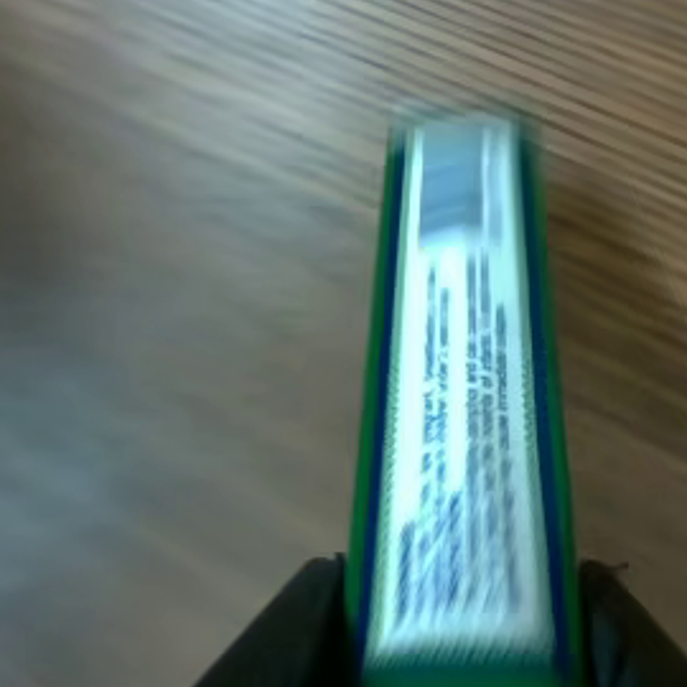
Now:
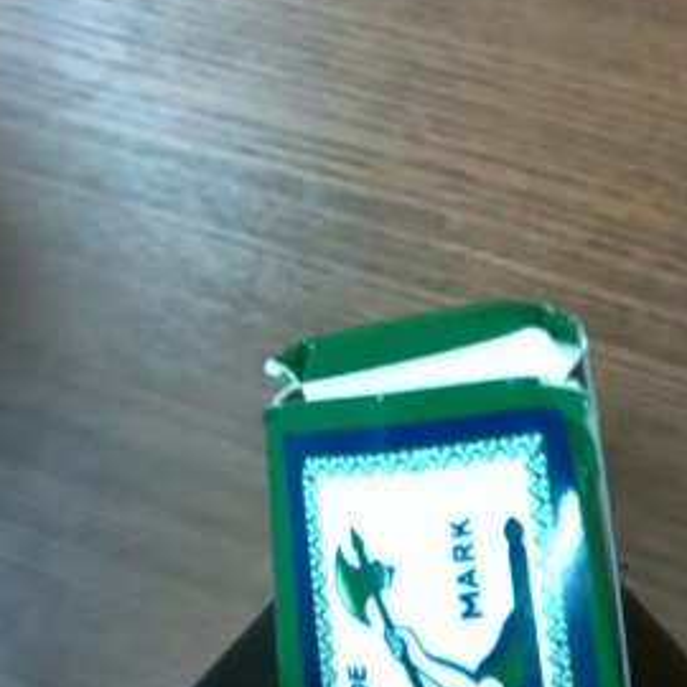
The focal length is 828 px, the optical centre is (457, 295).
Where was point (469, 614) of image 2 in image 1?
moved
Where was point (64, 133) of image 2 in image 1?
[119, 127]
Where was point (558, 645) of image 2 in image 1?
moved
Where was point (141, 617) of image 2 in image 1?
[141, 633]
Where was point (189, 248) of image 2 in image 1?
[230, 267]
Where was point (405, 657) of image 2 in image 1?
moved
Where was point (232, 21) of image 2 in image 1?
[303, 25]
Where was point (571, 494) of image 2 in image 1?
moved
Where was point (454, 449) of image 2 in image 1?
moved
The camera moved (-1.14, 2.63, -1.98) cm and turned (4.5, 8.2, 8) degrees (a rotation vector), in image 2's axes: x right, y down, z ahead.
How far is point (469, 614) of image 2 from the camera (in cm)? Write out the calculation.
Match in image 1: it moved, so can't triangulate
Estimated depth ≈ 5.5 cm
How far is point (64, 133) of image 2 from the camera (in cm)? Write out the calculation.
Match in image 1: (119, 127)
Lens distortion: small
Without the rotation = (119, 127) rotated by (-4.5, -8.2, -8) degrees = (-41, 244)
Parallax in y = 244 - 133 = 111 px
Pixels from centre = 244 - 295 = -51 px
Depth = (focal length · move down - pixels from centre · move ahead) / parallax = (828 · 2.63 - (-51) · (-1.98)) / 111 = (2177.64 - 100.98) / 111 = 2076.66 / 111 = 18.7 cm
